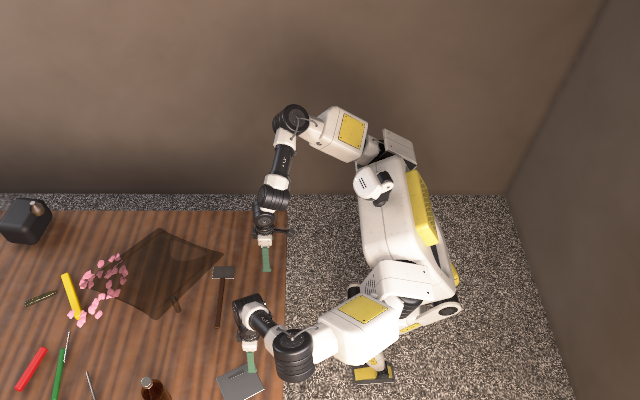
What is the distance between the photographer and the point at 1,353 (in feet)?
5.711

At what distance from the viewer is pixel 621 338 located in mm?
2121

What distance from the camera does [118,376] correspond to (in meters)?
1.703

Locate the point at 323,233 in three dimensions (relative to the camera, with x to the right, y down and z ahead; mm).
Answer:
(23, 218, 3082)

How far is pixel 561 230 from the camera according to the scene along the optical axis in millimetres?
2611

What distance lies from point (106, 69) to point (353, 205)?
5.598 ft

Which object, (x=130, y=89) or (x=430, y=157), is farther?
(x=430, y=157)

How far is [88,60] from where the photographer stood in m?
2.419

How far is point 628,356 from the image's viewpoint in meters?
2.075

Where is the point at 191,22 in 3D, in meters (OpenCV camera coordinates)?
(-0.616, -0.851, 2.270)

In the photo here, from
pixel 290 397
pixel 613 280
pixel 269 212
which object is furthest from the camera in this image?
pixel 290 397

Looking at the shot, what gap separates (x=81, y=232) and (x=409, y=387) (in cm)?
178.0

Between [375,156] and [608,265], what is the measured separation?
132.5 centimetres

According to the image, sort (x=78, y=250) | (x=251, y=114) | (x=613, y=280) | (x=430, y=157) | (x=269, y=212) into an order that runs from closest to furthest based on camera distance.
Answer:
(x=269, y=212)
(x=78, y=250)
(x=613, y=280)
(x=251, y=114)
(x=430, y=157)

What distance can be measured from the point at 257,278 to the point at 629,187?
166.3 centimetres

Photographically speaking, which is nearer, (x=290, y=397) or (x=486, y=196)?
(x=290, y=397)

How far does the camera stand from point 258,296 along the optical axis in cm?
143.4

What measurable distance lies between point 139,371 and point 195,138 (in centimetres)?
151.3

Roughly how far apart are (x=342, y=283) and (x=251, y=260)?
3.159 feet

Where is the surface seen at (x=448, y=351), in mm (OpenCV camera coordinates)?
(708, 835, 2609)

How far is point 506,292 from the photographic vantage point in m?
2.853

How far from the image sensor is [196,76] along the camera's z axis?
2.509 metres

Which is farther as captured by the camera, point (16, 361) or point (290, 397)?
point (290, 397)
